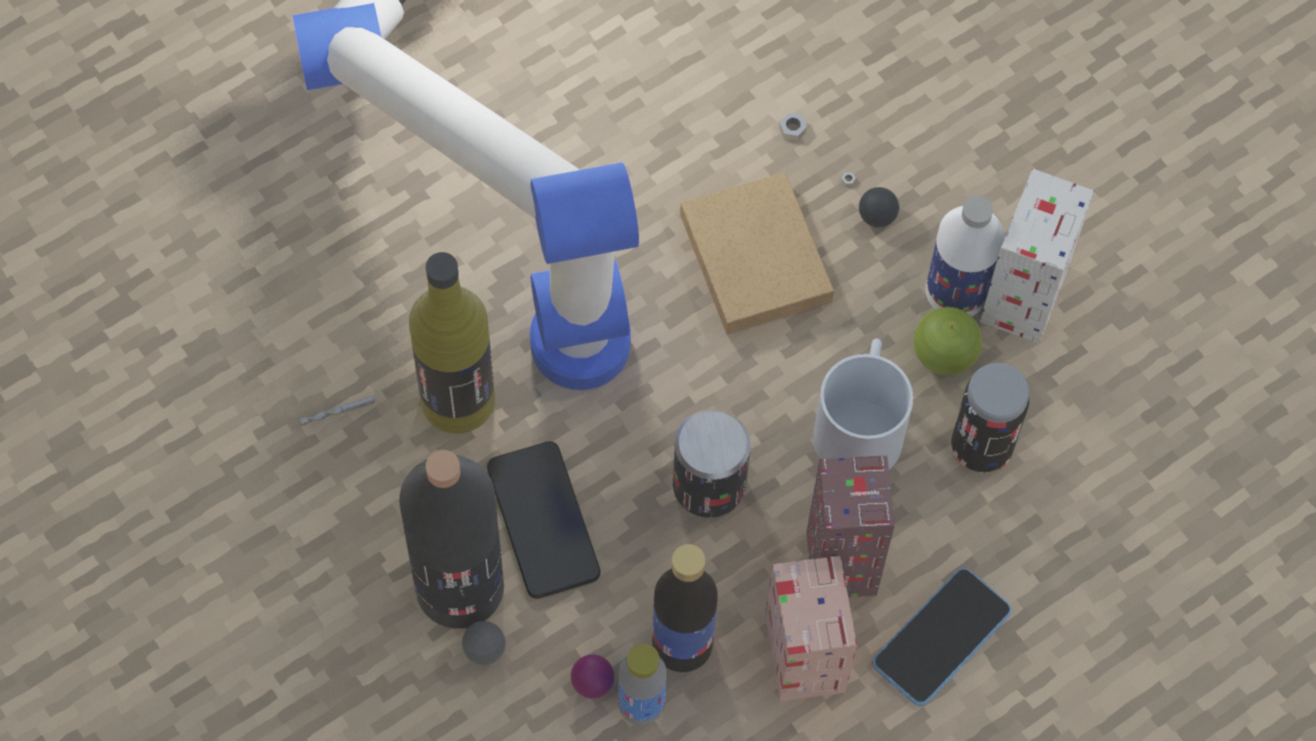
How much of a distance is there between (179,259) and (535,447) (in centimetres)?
43.3

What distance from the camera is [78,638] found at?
107.04 inches

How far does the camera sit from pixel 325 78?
2846 millimetres

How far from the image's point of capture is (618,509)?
2785 mm

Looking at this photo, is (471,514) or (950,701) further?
(950,701)

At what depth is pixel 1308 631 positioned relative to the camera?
274.2cm

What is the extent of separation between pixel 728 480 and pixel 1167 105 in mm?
685

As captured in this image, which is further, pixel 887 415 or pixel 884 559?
pixel 887 415

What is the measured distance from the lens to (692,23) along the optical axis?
9.920ft

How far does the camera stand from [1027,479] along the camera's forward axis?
9.205 feet

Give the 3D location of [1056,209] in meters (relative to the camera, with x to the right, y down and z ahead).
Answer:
(0.394, -0.160, 2.744)

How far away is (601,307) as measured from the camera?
271.3cm

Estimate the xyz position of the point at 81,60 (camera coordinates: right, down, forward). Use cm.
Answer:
(-62.2, -33.4, 299.2)

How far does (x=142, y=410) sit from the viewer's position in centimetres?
282.1

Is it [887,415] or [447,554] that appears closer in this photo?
[447,554]

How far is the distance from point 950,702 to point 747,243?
52.6 centimetres

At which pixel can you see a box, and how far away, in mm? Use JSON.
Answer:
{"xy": [853, 519], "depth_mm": 2580}

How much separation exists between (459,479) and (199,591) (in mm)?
399
